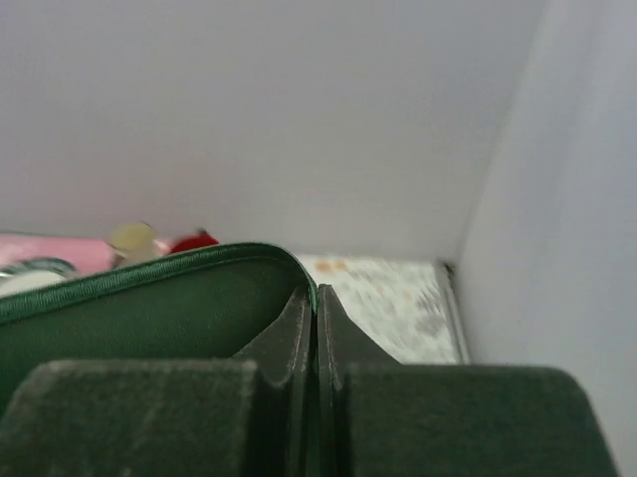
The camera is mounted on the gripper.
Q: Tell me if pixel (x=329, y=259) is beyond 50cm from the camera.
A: Yes.
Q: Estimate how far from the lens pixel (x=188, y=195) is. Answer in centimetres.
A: About 84.9cm.
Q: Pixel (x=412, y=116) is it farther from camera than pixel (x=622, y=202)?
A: Yes.
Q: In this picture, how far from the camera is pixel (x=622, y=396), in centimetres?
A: About 38.0cm.
